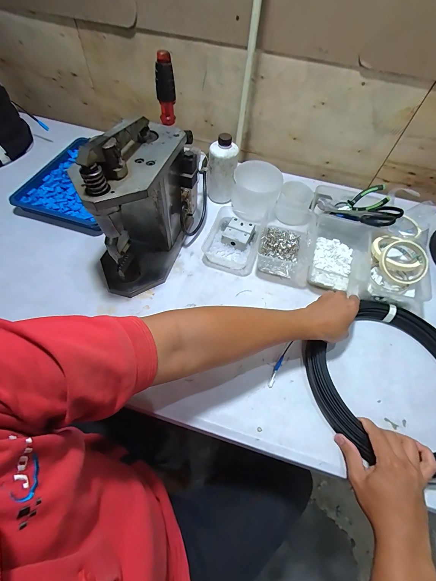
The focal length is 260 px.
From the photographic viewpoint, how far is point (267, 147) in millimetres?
863

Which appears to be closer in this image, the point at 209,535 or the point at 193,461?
the point at 209,535

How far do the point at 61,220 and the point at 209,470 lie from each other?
97.2 cm

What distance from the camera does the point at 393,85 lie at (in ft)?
2.135

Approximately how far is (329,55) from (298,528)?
1435 mm

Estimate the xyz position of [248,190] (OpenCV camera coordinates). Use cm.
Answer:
(8.1, -26.0, 66.8)

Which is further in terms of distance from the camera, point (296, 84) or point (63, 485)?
point (296, 84)

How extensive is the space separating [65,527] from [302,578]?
3.404ft

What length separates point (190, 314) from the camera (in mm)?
339

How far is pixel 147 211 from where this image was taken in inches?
20.22

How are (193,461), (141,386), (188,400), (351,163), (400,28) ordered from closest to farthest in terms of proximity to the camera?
1. (141,386)
2. (188,400)
3. (400,28)
4. (351,163)
5. (193,461)

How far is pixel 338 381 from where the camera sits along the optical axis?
467 mm

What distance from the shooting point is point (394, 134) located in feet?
2.446

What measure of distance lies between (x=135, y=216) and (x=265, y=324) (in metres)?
0.351

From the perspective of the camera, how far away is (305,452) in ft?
1.308

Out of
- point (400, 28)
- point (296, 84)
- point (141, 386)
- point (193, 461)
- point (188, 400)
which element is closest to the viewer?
point (141, 386)

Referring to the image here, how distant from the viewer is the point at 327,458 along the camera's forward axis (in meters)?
0.397

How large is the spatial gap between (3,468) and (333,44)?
0.943 m

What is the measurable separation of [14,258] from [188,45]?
67.7 centimetres

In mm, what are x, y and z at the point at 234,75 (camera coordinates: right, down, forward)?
(46, -589, 700)

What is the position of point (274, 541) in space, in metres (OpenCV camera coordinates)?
(0.099, 0.444, 0.453)

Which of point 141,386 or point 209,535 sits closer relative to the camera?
point 141,386

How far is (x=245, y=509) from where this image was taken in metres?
0.484
